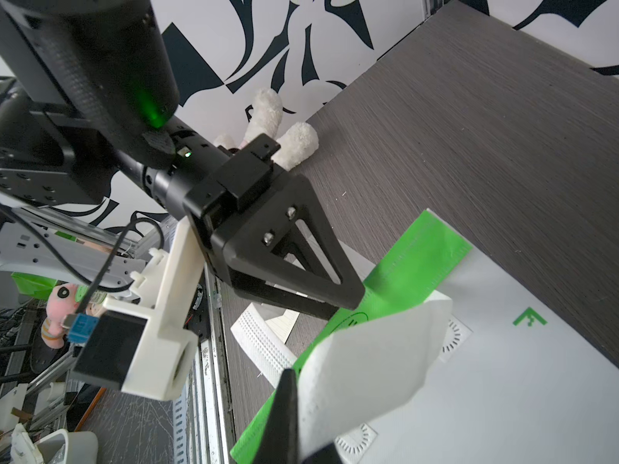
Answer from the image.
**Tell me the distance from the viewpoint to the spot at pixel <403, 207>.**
434 mm

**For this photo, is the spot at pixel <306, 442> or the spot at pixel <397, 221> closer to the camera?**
The spot at pixel <306, 442>

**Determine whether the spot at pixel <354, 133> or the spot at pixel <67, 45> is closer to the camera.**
The spot at pixel <67, 45>

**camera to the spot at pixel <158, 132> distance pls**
157 mm

